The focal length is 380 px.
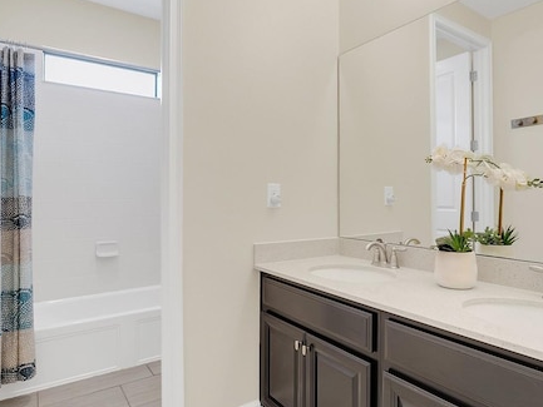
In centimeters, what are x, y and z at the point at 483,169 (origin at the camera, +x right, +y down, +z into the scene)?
(89, -14, 153)

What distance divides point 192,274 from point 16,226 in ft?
4.41

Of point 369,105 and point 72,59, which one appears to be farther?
point 72,59

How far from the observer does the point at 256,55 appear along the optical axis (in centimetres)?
199

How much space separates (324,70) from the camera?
7.31 feet

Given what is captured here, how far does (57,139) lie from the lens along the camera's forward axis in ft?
10.6

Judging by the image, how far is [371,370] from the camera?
4.41 feet

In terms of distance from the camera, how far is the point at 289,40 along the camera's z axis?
6.87 feet

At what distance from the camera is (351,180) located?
2216 mm

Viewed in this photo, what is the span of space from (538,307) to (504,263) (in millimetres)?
273

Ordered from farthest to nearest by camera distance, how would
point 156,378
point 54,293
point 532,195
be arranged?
1. point 54,293
2. point 156,378
3. point 532,195

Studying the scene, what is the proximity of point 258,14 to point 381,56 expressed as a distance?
695 mm

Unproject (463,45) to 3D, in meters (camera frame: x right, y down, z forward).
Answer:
(0.87, -0.71, 1.64)

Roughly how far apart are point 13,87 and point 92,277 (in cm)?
159

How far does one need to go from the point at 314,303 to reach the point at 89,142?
2616mm

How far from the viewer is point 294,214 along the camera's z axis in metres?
2.13

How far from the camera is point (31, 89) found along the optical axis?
2.55m

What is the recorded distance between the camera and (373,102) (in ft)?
6.91

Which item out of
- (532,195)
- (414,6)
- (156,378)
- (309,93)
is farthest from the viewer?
(156,378)

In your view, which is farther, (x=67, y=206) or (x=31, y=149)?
(x=67, y=206)

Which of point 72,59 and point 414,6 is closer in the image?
point 414,6

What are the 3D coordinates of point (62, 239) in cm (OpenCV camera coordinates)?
(-166, 29, 324)

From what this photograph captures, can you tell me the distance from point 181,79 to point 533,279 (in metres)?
1.68
